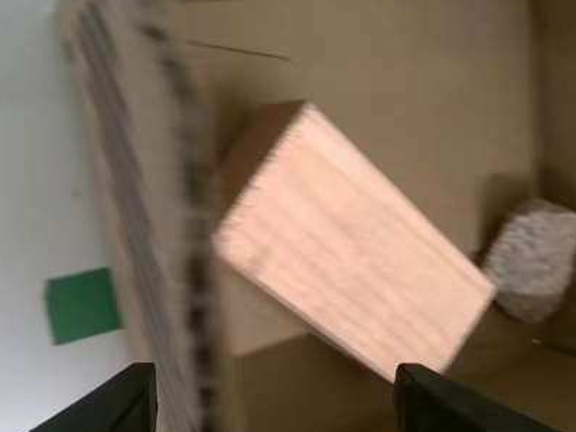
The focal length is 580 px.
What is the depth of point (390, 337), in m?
0.24
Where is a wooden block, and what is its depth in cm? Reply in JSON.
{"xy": [319, 230], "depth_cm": 21.2}
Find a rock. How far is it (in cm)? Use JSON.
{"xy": [531, 256], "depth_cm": 28.7}
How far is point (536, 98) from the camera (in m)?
0.30
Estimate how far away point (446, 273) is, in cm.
24.3
